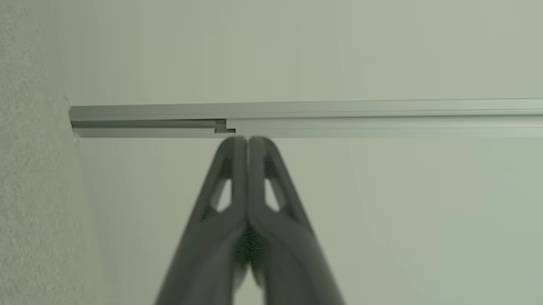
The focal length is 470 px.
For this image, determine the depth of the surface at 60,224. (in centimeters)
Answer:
Approximately 37.8 cm.
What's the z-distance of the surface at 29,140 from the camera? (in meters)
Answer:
Somewhere near 0.327 m.
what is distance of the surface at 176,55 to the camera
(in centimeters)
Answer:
That's 64.6 cm.
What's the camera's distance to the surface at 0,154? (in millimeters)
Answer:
Maybe 285 mm.
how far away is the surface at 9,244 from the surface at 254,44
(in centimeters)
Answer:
Around 42.5 cm, point to point.
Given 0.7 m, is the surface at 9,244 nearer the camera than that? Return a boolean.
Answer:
true
